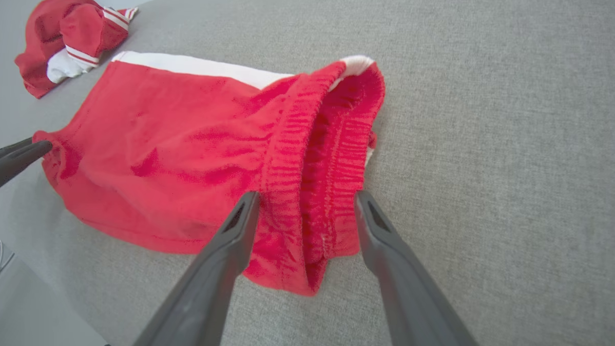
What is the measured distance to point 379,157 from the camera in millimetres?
144

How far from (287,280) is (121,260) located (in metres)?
0.134

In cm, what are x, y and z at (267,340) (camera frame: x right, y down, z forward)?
(-2.0, 8.4, 12.5)

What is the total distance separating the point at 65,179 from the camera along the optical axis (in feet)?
0.741

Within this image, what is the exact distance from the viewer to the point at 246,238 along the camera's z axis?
8.7 centimetres

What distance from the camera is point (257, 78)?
7.84 inches

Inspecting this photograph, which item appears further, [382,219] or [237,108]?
[237,108]

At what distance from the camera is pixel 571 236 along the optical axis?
102 millimetres

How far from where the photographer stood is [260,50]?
0.744 ft

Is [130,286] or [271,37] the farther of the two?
[271,37]

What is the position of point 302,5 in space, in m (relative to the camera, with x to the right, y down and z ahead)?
(-0.005, -0.169, 0.249)

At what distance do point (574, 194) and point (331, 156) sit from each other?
0.115m

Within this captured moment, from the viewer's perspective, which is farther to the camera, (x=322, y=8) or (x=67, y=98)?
(x=67, y=98)

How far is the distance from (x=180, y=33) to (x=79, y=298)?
286 mm

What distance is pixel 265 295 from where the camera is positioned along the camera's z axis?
0.434 ft

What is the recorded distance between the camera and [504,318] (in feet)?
0.321

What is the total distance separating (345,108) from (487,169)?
0.263 feet
